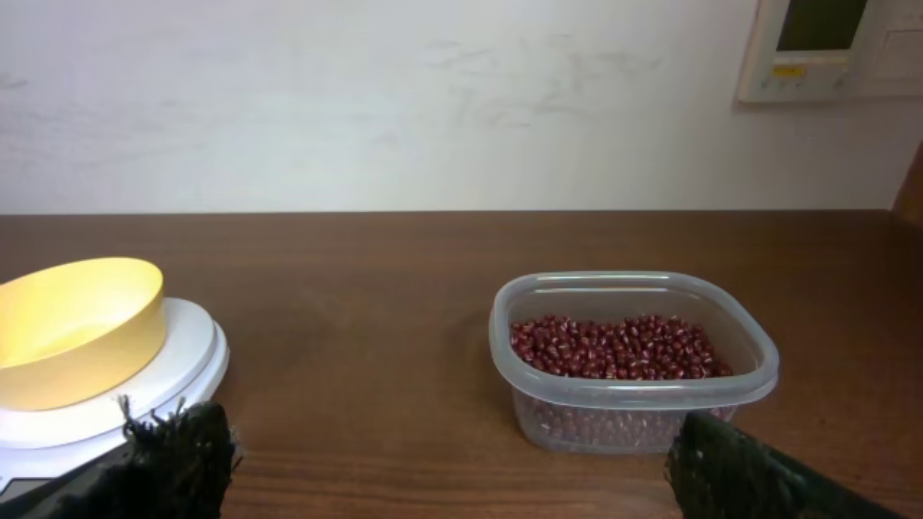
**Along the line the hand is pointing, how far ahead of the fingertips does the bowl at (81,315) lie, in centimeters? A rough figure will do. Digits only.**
22

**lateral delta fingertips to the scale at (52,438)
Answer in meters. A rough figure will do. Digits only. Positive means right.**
-0.24

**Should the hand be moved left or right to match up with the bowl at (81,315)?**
left

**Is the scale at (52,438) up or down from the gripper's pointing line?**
down

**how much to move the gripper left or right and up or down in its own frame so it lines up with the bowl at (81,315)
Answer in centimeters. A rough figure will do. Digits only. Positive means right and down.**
(-28, 11)

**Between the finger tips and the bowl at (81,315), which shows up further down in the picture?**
the finger tips

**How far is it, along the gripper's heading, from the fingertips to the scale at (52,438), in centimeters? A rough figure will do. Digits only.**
13

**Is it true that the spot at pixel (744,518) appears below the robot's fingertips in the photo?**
yes

